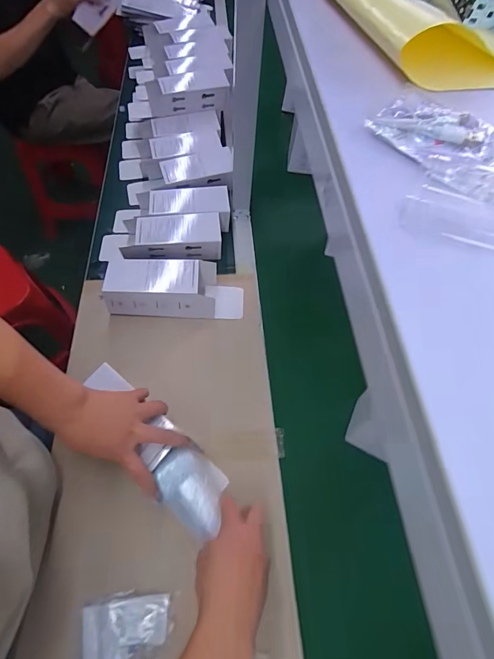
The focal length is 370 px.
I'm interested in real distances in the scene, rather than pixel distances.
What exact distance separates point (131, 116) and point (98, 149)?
2.444ft

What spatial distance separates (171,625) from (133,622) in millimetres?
49

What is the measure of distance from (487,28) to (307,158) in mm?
567

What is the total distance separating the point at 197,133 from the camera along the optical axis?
834 mm

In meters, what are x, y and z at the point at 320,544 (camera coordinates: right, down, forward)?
(0.190, 0.553, 1.103)

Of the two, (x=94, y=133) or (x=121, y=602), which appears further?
(x=94, y=133)

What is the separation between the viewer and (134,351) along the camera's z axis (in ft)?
2.591

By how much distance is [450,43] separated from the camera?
247 millimetres

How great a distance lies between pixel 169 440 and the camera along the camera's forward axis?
0.515 meters

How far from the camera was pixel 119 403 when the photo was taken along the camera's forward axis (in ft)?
1.647

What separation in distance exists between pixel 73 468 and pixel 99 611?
16.8 centimetres

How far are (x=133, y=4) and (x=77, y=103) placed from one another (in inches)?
15.16

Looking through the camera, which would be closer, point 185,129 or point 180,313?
point 180,313

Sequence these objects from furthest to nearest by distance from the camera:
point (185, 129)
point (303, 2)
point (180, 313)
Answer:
point (185, 129) → point (180, 313) → point (303, 2)

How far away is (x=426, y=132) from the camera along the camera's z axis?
0.775 feet

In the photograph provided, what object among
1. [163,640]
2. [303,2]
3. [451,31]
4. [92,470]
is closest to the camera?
[451,31]

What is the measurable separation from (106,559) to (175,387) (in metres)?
0.317

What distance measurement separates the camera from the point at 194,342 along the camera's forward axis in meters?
0.774

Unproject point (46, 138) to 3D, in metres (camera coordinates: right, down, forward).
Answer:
(-0.767, -0.727, 1.290)

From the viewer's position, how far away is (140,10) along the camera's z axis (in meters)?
1.090

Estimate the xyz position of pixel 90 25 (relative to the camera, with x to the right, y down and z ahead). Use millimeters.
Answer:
(-425, -820, 873)

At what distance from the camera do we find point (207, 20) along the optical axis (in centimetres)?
96.0

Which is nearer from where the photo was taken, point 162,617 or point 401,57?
point 401,57
